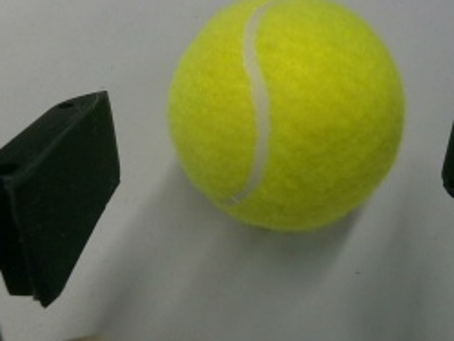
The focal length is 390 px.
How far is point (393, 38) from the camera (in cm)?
17.2
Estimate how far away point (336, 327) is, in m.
0.129
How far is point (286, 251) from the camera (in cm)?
13.6
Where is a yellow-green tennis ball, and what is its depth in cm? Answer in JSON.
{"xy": [286, 97], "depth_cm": 8.5}
